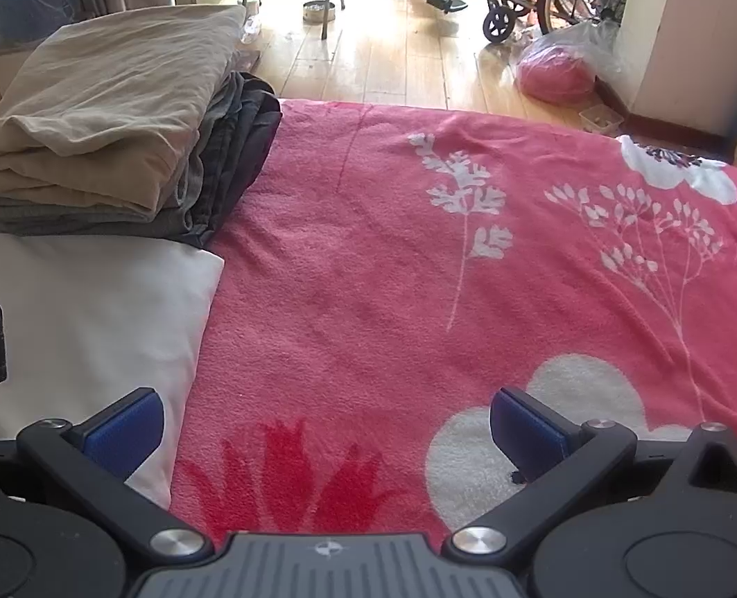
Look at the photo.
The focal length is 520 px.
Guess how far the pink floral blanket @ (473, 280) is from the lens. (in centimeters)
roughly 36.7 cm
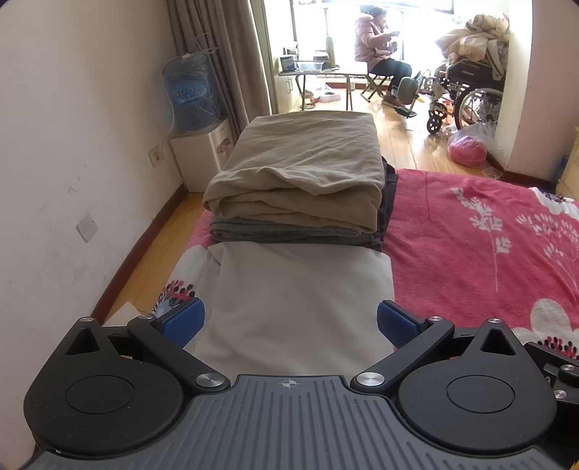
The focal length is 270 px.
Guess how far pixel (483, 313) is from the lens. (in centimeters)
roughly 26.6 cm
